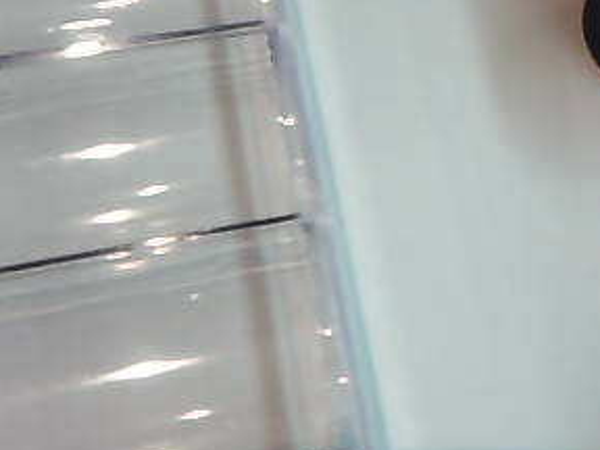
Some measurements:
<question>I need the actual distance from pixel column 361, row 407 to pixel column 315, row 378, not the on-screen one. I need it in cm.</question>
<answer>Straight line: 0.9 centimetres.</answer>
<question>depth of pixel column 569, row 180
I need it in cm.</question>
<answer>Depth: 17.8 centimetres.</answer>
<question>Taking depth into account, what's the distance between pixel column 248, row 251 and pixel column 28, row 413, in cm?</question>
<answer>The distance is about 4.4 centimetres.</answer>
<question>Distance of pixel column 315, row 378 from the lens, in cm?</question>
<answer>Roughly 16.6 centimetres.</answer>
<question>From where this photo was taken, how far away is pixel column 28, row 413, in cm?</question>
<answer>That's 16.6 centimetres.</answer>
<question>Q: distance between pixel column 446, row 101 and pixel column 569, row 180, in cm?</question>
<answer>2.9 centimetres</answer>
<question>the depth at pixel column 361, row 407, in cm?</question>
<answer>Approximately 16.3 centimetres.</answer>
